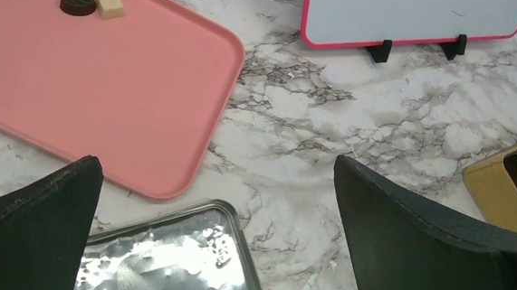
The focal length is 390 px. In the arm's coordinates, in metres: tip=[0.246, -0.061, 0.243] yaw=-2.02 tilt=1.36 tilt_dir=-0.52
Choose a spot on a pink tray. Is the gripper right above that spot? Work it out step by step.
Pink tray: at (108, 89)
Spot straight below the gripper: (143, 252)
Error right in the image ≈ -0.051 m
Error up in the image ≈ 0.155 m
Image right, in the arm's axes = (cos(yaw), sin(yaw)) = (cos(-2.02), sin(-2.02)) = (-0.434, -0.901)
Image up, in the arm's axes = (-sin(yaw), cos(yaw)) = (0.901, -0.434)
Move = error right · image right + error up · image up = -0.051 · (-0.434, -0.901) + 0.155 · (0.901, -0.434) = (0.162, -0.021) m
Target = tip + move = (0.246, -0.061) + (0.162, -0.021) = (0.408, -0.082) m
Distance to move = √(0.162² + (-0.021)²) = 0.163 m
Lined up (within 0.02 m)? 0.163 ≥ 0.02, so no
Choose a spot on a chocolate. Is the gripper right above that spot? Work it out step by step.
Chocolate: at (78, 2)
Spot straight below the gripper: (143, 252)
Error right in the image ≈ -0.095 m
Error up in the image ≈ 0.246 m
Image right, in the arm's axes = (cos(yaw), sin(yaw)) = (cos(-2.02), sin(-2.02)) = (-0.434, -0.901)
Image up, in the arm's axes = (-sin(yaw), cos(yaw)) = (0.901, -0.434)
Move = error right · image right + error up · image up = -0.095 · (-0.434, -0.901) + 0.246 · (0.901, -0.434) = (0.263, -0.021) m
Target = tip + move = (0.246, -0.061) + (0.263, -0.021) = (0.509, -0.082) m
Distance to move = √(0.263² + (-0.021)²) = 0.264 m
Lined up (within 0.02 m)? 0.264 ≥ 0.02, so no
